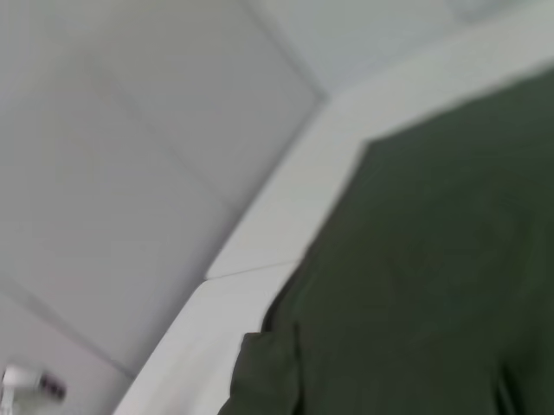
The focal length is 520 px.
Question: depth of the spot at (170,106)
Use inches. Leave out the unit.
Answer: 45

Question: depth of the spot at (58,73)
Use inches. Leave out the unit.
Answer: 40

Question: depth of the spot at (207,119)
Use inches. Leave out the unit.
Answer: 47

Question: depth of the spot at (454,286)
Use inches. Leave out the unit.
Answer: 19

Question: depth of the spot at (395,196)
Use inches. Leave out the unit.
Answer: 26

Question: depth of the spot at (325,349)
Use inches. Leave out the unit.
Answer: 22

